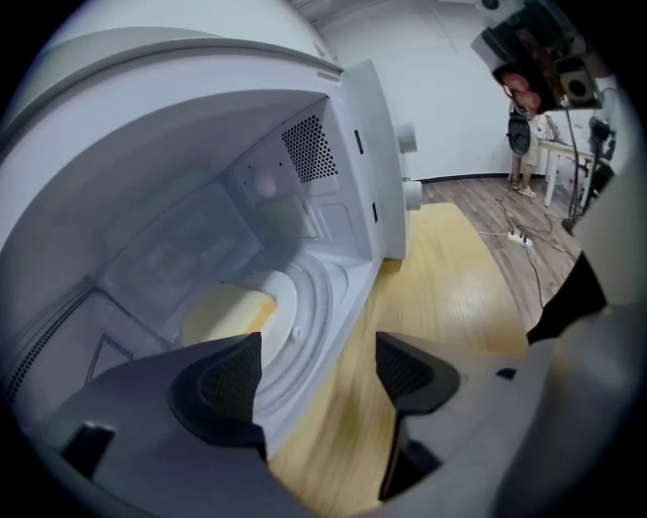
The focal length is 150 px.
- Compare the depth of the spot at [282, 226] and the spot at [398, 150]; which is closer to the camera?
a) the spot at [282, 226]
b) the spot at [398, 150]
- b) the spot at [398, 150]
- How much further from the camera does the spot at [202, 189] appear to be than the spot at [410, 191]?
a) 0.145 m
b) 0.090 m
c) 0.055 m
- c) 0.055 m
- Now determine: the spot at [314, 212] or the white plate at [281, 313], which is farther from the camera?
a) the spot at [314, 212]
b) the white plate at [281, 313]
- a) the spot at [314, 212]
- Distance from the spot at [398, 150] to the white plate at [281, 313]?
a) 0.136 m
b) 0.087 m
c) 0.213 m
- c) 0.213 m
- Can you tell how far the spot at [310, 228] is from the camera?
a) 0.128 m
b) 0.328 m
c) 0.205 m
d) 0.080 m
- c) 0.205 m
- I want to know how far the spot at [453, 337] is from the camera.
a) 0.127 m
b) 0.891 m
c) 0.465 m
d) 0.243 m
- a) 0.127 m
